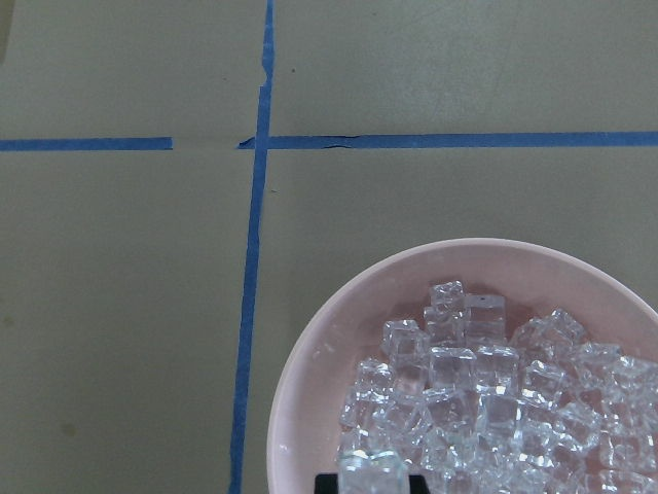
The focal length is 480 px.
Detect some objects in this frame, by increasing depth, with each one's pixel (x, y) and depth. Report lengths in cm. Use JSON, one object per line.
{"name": "pink bowl", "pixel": [303, 431], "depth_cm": 25.9}
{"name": "blue tape", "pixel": [611, 138], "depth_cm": 32.5}
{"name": "blue tape", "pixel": [261, 141], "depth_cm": 36.2}
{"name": "blue tape", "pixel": [155, 143], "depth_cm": 37.5}

